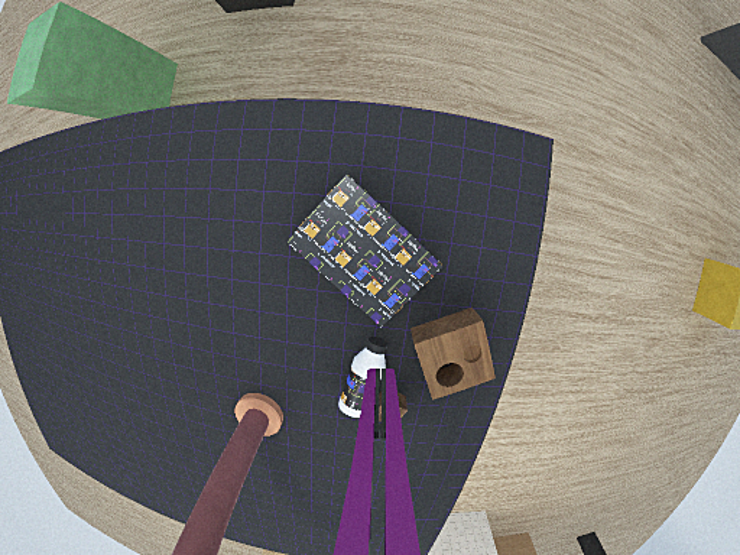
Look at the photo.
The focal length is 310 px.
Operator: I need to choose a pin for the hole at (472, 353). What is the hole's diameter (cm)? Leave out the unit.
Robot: 2.8
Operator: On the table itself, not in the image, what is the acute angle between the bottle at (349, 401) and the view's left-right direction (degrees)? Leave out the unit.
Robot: 72
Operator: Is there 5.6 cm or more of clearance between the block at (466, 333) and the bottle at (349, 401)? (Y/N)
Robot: N
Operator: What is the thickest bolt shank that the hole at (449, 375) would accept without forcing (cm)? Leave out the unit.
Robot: 4.1
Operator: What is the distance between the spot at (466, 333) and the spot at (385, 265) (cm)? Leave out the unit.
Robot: 14.5
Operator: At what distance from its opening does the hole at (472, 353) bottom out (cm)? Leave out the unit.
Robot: 0.8
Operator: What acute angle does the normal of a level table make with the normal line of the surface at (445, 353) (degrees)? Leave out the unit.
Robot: 0
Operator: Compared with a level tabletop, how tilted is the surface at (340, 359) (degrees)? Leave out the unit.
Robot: 0
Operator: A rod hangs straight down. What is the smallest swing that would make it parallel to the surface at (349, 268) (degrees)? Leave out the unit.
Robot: 90
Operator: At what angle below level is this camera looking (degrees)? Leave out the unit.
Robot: 76
